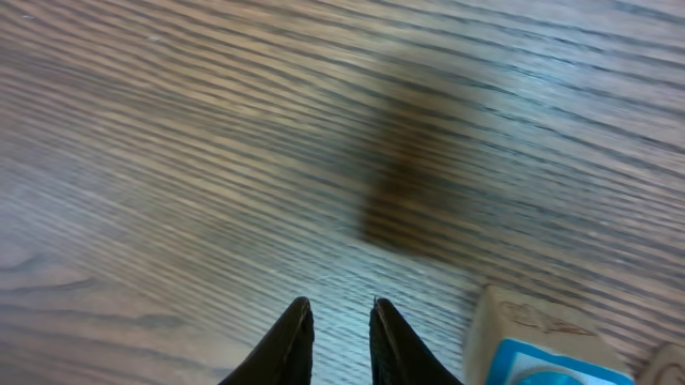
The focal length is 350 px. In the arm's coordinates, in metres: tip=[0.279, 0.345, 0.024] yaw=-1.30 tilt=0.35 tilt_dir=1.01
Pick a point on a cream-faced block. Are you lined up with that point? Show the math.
Cream-faced block: at (533, 341)
Going straight down, the gripper lands at: (359, 275)
Offset right in the image: about 0.051 m
Offset up in the image: about -0.004 m
Image right, in the arm's axes = (cos(yaw), sin(yaw)) = (cos(-1.30), sin(-1.30)) = (0.267, -0.964)
Image up, in the arm's axes = (-sin(yaw), cos(yaw)) = (0.964, 0.267)
Move = offset right * image right + offset up * image up = 0.051 * (0.267, -0.964) + (-0.004) * (0.964, 0.267) = (0.010, -0.050) m
New position = tip + move = (0.279, 0.345) + (0.010, -0.050) = (0.289, 0.295) m
Length of the move = sqrt(0.010^2 + (-0.050)^2) = 0.051 m
Lined up (within 0.02 m)? 0.051 >= 0.02, so no
